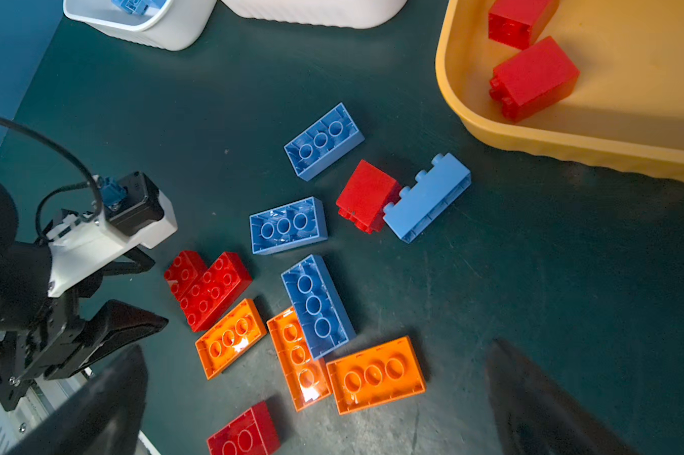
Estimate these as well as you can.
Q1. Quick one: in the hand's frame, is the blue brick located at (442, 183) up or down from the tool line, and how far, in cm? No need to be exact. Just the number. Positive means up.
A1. -2

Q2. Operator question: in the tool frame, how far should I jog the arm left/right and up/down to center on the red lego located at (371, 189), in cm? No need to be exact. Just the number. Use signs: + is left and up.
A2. [-5, -4]

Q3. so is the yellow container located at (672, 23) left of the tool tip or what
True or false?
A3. false

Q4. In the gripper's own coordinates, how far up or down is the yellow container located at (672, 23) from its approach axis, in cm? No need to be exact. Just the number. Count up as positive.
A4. 7

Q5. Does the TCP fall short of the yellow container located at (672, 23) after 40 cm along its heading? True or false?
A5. false

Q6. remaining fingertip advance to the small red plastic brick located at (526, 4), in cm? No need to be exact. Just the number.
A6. 21

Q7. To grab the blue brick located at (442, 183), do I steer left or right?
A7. right

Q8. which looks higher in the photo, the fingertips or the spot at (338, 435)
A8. the fingertips

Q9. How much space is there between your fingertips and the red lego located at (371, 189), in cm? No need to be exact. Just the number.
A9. 18

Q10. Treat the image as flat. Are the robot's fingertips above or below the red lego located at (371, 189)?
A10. below

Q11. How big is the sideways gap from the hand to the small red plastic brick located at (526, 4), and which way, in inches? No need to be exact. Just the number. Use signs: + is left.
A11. -6

